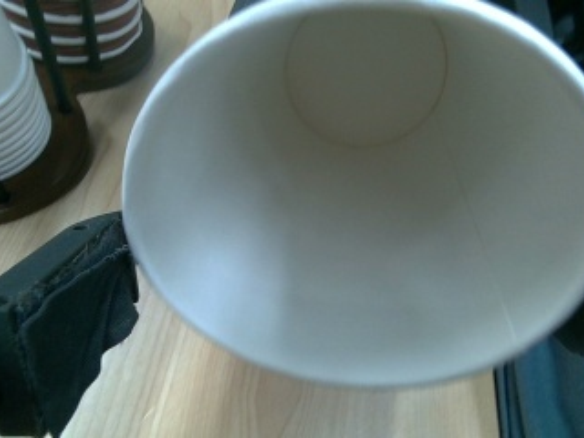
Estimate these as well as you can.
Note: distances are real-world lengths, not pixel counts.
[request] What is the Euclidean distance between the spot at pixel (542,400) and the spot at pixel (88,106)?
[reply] 30.7 cm.
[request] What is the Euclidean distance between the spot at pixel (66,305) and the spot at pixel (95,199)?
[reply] 17.3 cm.
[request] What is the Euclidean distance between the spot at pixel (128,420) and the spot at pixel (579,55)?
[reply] 22.5 cm.
